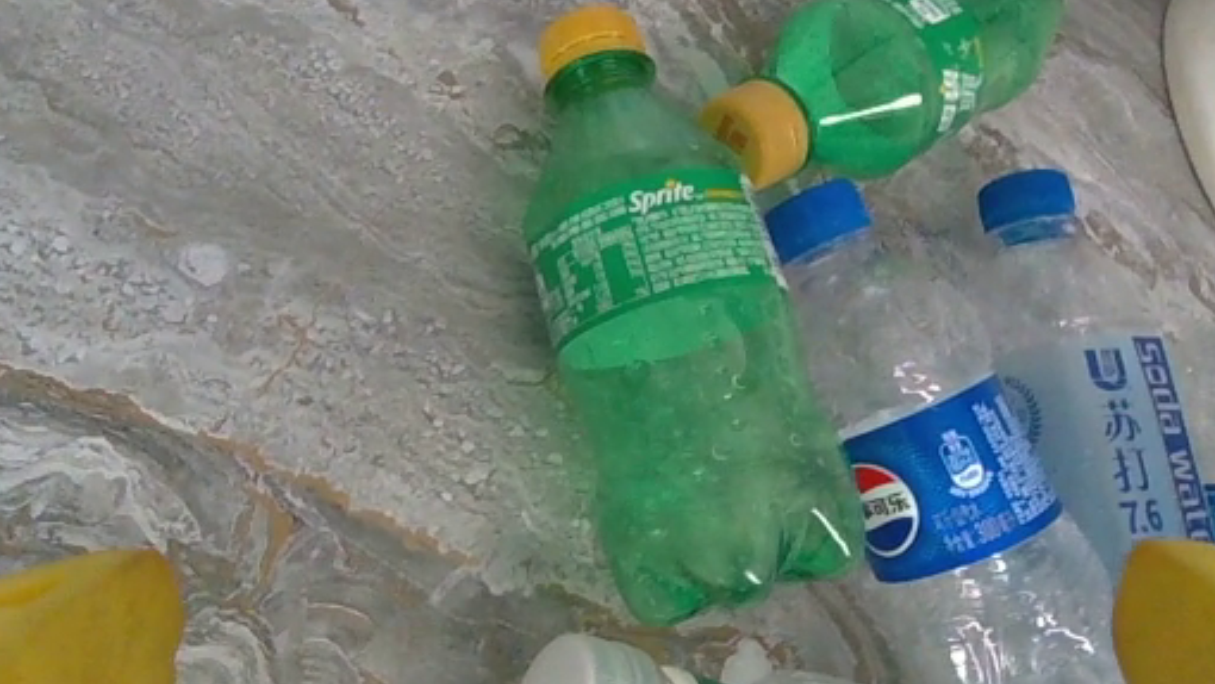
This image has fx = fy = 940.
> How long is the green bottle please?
I make the green bottle about 155 millimeters.
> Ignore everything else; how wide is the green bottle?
It measures about 56 millimeters.
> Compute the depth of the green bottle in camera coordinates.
Looks like 211 millimeters.
